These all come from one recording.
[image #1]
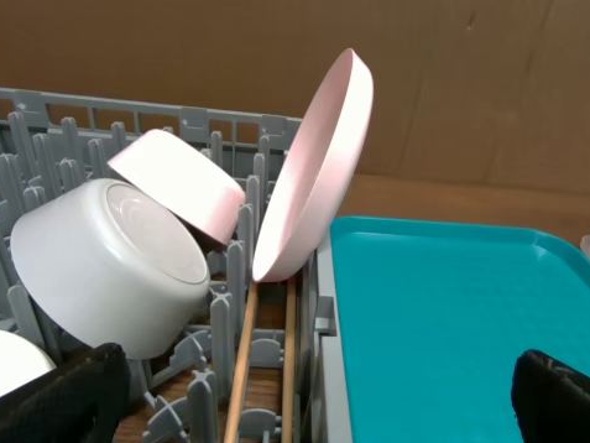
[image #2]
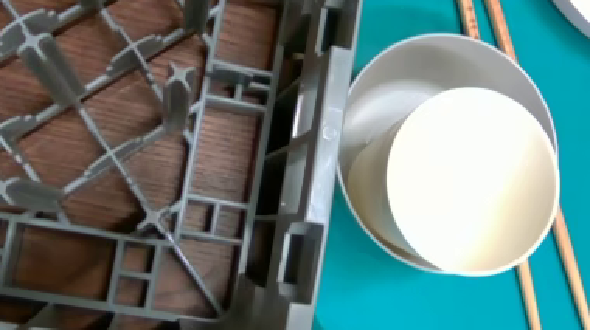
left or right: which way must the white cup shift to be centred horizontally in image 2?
left
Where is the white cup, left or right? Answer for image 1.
left
